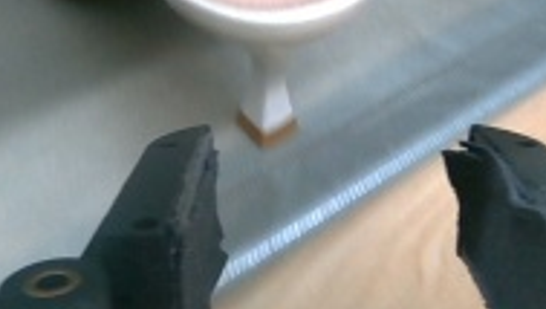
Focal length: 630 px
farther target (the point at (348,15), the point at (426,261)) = the point at (426,261)
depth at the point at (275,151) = 21 centimetres
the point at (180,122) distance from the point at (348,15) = 8 centimetres
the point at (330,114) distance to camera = 22 centimetres
